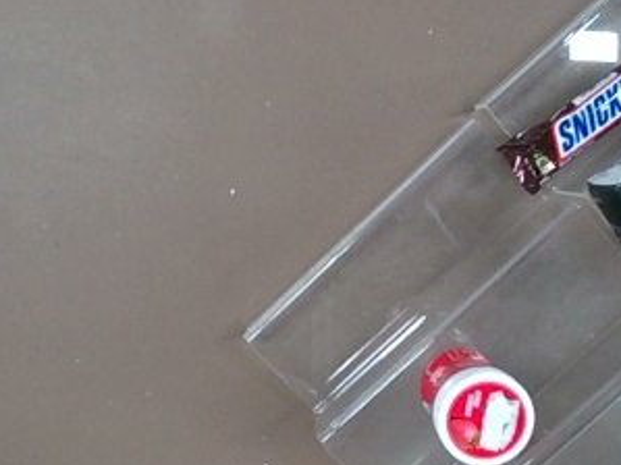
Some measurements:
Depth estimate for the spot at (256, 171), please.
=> 603 millimetres
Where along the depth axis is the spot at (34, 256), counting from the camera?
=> 610 millimetres
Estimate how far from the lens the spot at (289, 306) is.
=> 603 millimetres
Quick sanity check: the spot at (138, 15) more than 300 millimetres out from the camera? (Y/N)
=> Y
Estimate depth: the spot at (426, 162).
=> 598 millimetres
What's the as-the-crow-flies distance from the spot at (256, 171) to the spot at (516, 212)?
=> 190 millimetres
